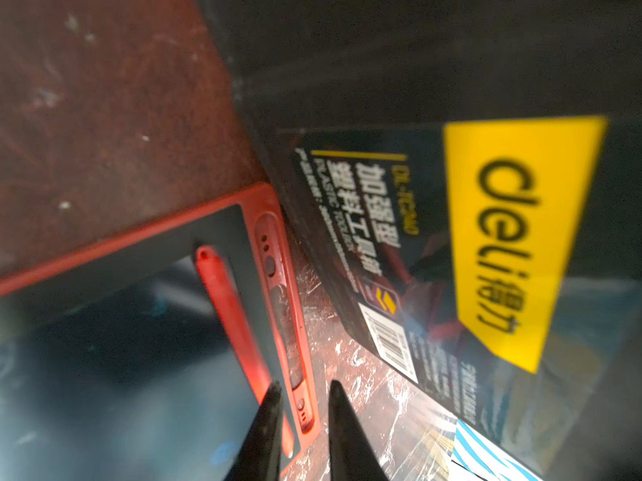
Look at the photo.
The distance between the lens and the point at (195, 67) is 2.8 in.
From where the picture was taken, the point at (206, 410) is about 3.9 in away.
The distance between the lens and the point at (236, 389) is 4.2 in.
The distance separating the point at (414, 159) and the point at (135, 391) is roughly 3.8 in.
The point at (88, 130) lies at roughly 2.3 in from the camera.
From where the picture was taken, the point at (414, 159) is about 1.8 in away.
From the viewpoint of this photo, the point at (135, 391) is 3.1 in away.
Relative to the camera, the point at (135, 445) sits at a depth of 3.3 in.
